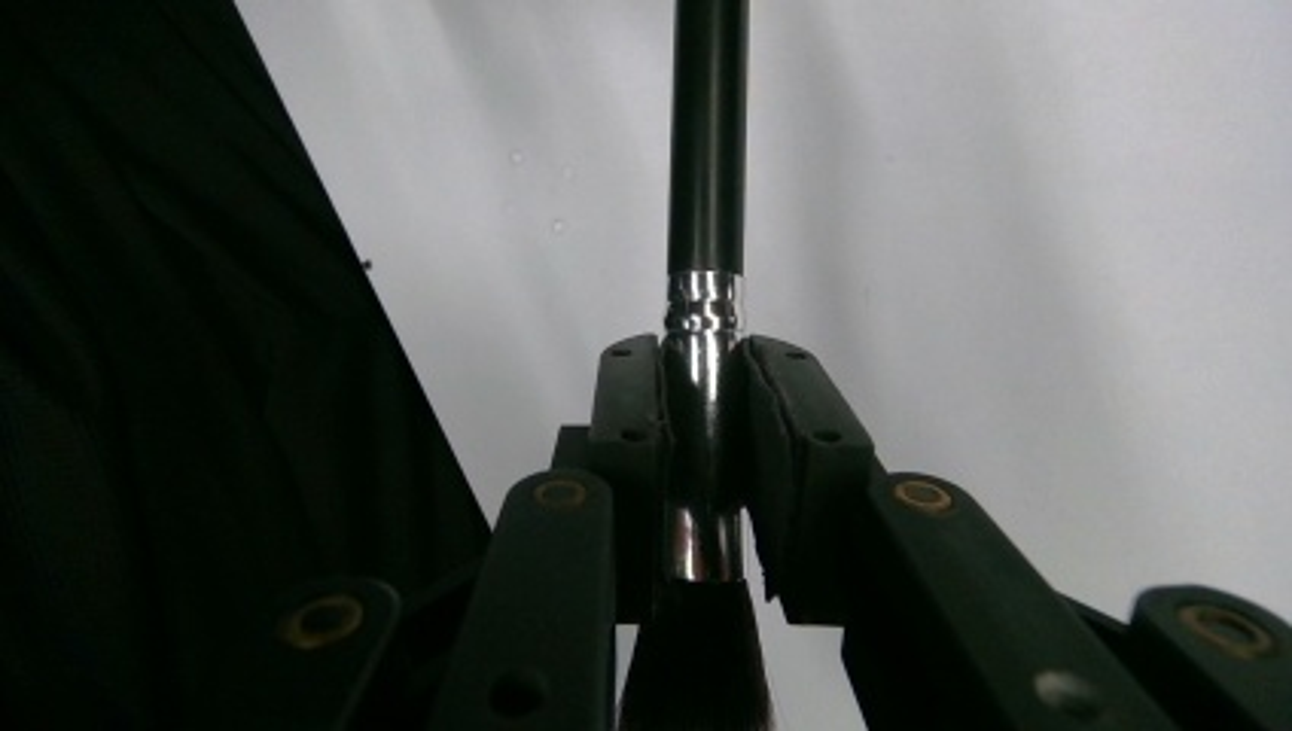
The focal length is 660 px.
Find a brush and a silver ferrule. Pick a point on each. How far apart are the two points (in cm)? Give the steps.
Brush: pixel (696, 677), depth ≈ 8.0 cm
Silver ferrule: pixel (702, 318), depth ≈ 8.5 cm
Offset in the image plane ≈ 4.4 cm
Depth offset = 8.5 - 8.0 = 0.5 cm
Total distance = √(offset in the image plane² + depth offset²) = √(4.4² + 0.5²) = 4.4 cm
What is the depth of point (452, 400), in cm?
19.9
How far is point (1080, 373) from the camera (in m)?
0.18
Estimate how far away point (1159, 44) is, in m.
0.17
